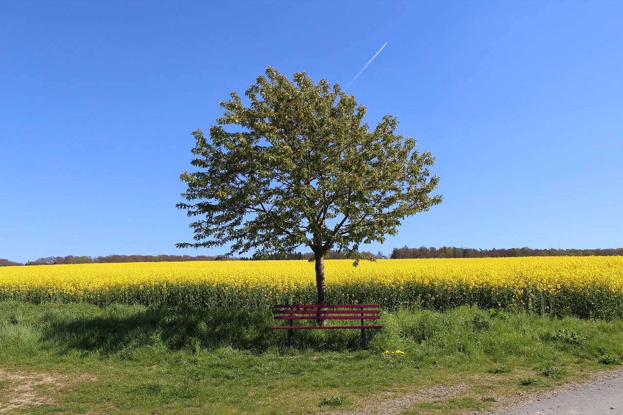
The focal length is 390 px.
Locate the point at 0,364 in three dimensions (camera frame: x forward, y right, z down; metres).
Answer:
(10.17, -8.05, 4.06)

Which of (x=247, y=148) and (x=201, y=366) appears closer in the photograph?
(x=201, y=366)

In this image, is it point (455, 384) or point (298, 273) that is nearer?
point (455, 384)

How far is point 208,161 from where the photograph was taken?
38.2 feet

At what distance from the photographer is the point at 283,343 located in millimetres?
10430

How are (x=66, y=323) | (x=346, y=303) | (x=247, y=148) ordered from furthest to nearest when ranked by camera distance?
(x=346, y=303)
(x=66, y=323)
(x=247, y=148)

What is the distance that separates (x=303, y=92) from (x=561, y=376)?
9307 mm

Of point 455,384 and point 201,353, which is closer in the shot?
point 455,384

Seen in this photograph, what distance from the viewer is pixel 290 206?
10609 millimetres

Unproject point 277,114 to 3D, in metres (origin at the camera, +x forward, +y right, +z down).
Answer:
(11.37, -0.98, -2.69)

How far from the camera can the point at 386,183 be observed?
450 inches

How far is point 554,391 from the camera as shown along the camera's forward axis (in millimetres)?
6941

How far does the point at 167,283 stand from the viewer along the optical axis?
18.9m

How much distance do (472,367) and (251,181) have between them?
7.17 m

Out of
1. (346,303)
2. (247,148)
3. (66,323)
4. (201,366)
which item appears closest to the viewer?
(201,366)

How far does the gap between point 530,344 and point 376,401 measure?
5.63 meters

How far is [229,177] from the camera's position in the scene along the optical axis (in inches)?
449

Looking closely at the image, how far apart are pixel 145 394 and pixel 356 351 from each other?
5012 mm

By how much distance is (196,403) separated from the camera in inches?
267

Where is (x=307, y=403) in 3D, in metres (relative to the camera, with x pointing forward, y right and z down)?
(6.57, -0.07, 3.27)

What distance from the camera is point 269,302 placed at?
53.9 feet

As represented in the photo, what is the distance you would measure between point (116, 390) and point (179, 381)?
1.18 metres

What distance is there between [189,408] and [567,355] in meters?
8.63
